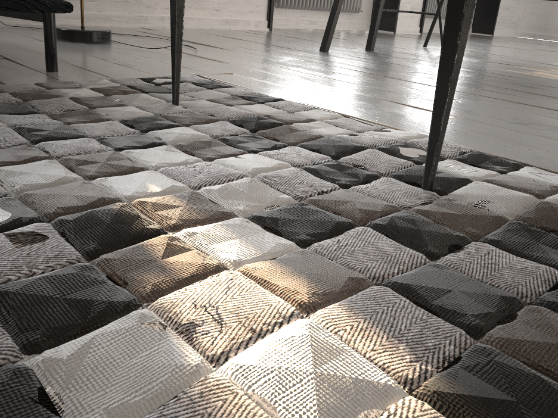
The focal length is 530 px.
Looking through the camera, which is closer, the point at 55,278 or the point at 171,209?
the point at 55,278

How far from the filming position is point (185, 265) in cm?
53

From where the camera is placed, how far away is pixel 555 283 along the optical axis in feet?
1.85

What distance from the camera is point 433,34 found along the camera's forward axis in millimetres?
6083

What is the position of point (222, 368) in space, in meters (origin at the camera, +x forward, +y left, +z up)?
(0.40, 0.04, -0.12)

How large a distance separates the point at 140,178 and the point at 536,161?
81 cm

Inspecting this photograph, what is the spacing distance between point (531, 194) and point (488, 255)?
0.24 meters

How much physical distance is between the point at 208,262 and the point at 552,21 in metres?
8.16

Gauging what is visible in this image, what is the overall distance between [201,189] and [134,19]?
3.09m

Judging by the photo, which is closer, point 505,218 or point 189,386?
point 189,386

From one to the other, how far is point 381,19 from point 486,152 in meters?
4.80

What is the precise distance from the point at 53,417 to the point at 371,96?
150 cm

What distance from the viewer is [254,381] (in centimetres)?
38

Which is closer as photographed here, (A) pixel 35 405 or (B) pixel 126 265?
(A) pixel 35 405

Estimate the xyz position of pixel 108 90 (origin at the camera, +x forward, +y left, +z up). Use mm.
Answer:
(1336, 436, 304)

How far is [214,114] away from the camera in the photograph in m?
1.18

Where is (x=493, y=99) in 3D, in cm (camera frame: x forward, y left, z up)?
(185, -76, 39)

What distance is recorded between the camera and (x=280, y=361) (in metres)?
0.40

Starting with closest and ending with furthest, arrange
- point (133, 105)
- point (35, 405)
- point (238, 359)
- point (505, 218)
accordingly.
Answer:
point (35, 405)
point (238, 359)
point (505, 218)
point (133, 105)

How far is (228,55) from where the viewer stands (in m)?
2.40

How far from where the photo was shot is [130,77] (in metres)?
1.64

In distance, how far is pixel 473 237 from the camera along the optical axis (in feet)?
2.19

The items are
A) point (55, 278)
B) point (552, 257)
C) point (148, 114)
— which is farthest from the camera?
point (148, 114)
